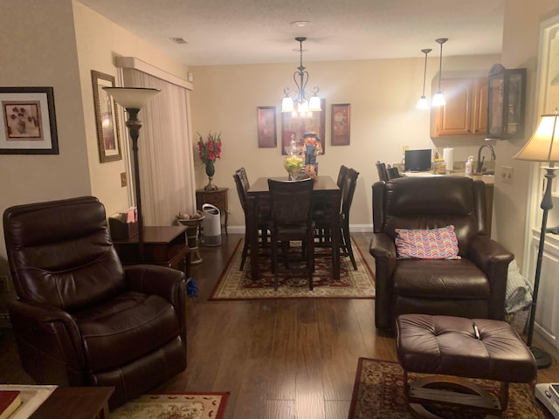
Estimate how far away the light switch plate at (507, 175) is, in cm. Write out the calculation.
Endpoints: (506, 166), (506, 183)
Actual size ≈ 13.5 cm
Apparent size = 183 - 166 = 17 px
Focal length ≈ 410 px
Distance = focal length × actual size / apparent size = 410 × 13.5 / 17 = 325.6 cm
